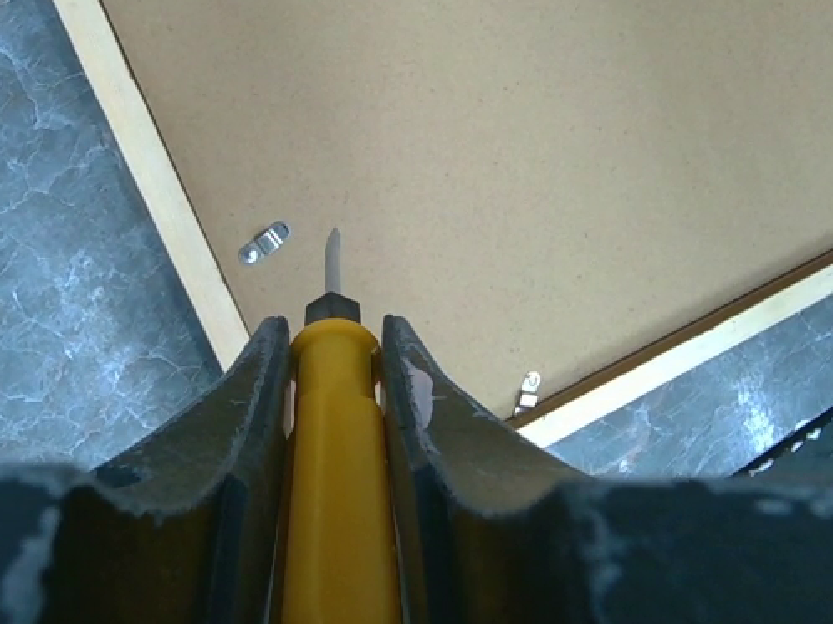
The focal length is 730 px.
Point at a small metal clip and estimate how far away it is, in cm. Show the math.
Pixel: (265, 243)
Edges: (239, 260), (288, 228)
Apparent span = √((288 − 239)² + (260 − 228)²) = 59 px
True span ≈ 2.3 cm
Distance = focal length × true span / apparent span = 730 × 2.3 / 59 = 28.5 cm
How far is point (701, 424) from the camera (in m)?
0.369
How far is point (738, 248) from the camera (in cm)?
34.6
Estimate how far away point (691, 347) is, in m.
0.340
